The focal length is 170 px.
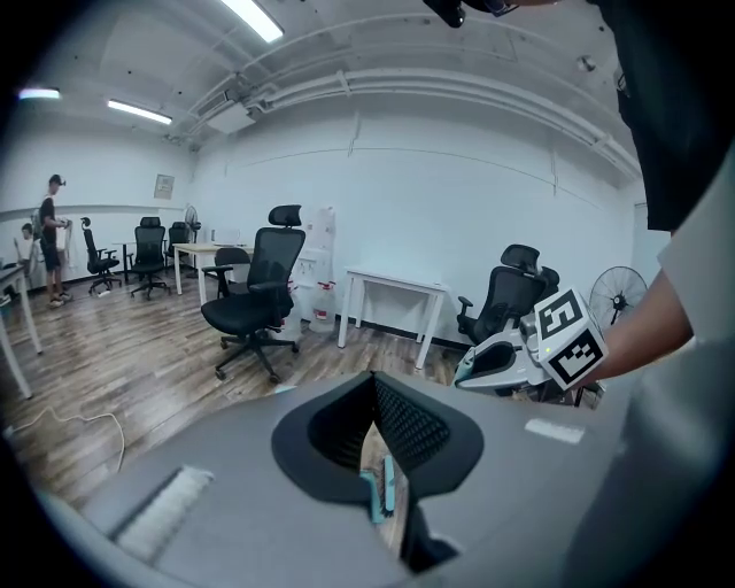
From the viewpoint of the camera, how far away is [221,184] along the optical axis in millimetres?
2336

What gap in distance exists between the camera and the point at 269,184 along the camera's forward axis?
2083 millimetres

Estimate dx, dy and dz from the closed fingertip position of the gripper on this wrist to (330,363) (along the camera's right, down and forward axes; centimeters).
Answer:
(-33.2, 54.7, 124.3)

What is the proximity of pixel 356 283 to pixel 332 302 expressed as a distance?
35.6cm

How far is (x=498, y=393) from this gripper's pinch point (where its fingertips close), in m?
0.18

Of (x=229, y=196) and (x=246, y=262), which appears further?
(x=229, y=196)

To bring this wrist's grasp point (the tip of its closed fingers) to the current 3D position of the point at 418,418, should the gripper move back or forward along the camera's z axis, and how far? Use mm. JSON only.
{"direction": "back", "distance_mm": 42}

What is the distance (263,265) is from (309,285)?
2.160ft

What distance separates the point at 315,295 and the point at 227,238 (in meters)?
1.65

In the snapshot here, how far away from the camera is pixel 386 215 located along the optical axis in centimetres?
180.2

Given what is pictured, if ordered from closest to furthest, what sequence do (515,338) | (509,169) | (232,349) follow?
(515,338) → (232,349) → (509,169)

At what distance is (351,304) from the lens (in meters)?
2.05

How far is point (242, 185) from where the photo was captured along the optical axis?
2.21 m

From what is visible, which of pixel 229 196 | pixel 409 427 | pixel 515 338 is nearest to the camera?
pixel 409 427

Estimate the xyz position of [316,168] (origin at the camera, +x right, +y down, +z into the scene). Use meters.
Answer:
(-0.670, -1.561, 1.877)

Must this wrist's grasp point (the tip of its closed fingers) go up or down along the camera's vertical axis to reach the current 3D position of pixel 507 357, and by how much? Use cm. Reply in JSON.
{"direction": "down", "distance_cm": 4.5}

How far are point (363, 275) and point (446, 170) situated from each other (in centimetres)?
145.9

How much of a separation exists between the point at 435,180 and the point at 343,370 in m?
2.05

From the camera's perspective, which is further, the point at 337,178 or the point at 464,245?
the point at 337,178

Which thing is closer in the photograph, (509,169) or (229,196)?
(509,169)

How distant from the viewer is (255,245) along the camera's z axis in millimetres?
1297

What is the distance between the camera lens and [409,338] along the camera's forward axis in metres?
2.01

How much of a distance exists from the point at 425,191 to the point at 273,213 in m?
1.50

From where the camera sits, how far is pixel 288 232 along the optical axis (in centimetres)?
124.5

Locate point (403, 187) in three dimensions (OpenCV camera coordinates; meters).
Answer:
(0.372, -1.121, 1.696)

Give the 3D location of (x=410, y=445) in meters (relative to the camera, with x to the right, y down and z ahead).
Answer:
(0.021, 0.077, 0.069)

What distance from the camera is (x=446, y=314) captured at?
6.045ft
